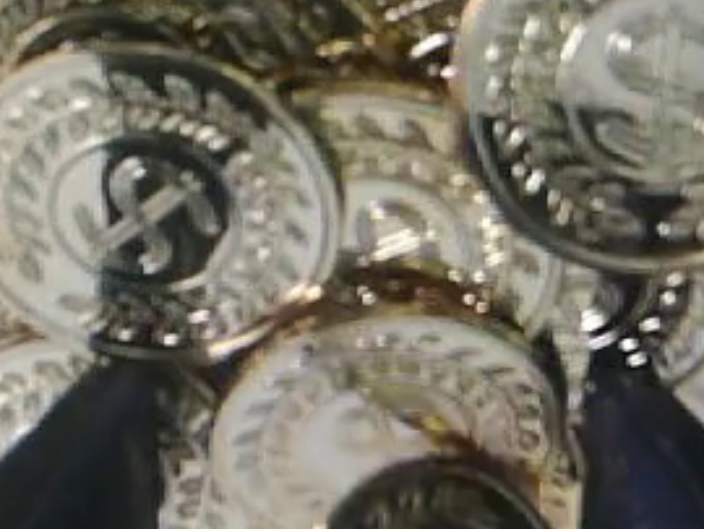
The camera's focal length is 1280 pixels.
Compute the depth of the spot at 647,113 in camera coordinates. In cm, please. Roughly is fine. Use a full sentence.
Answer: The depth at the spot at 647,113 is 11 cm.
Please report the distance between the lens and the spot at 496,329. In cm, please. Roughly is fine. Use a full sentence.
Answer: The spot at 496,329 has a depth from the camera of 12 cm.
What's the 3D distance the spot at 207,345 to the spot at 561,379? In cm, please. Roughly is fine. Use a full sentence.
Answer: In the real scene, the spot at 207,345 and the spot at 561,379 are separated by 3 cm, point to point.
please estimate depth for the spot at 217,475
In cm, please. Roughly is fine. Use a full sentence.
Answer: Seen from the camera, the spot at 217,475 lies at a depth of 13 cm.
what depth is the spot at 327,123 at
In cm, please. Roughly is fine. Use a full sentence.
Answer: The z-distance from the camera to the spot at 327,123 is 11 cm.
